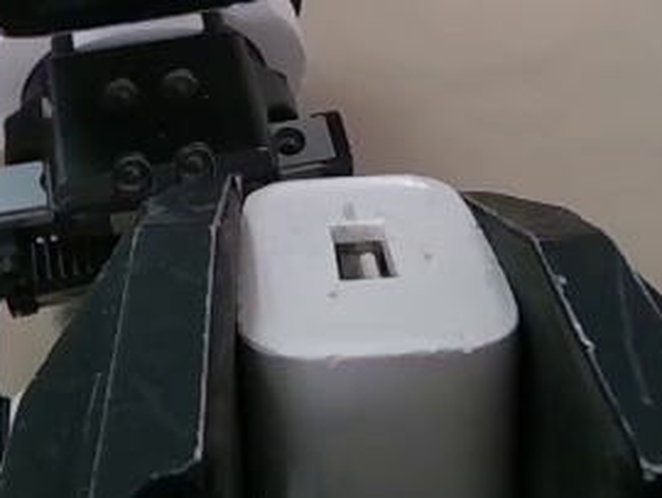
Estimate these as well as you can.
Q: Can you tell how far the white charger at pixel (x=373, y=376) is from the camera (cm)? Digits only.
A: 7.3
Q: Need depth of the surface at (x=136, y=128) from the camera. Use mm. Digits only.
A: 149
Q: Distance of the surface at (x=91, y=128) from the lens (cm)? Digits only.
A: 14.8
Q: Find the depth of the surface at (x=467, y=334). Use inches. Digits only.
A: 2.9
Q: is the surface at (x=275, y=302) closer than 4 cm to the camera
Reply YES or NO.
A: NO
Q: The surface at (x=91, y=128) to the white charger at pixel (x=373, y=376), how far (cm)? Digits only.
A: 8.9
